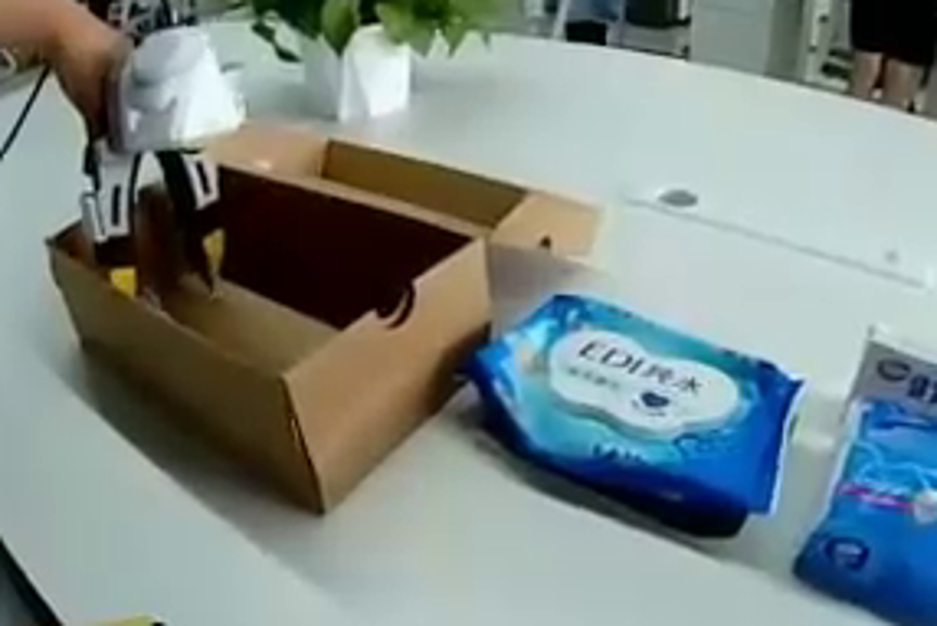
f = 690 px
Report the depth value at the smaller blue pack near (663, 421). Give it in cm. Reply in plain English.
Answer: Depth: 34.5 cm.
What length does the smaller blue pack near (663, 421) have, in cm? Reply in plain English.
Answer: Somewhere around 16.9 cm.
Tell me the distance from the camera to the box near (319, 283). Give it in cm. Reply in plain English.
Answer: It's roughly 48.0 cm from the lens.
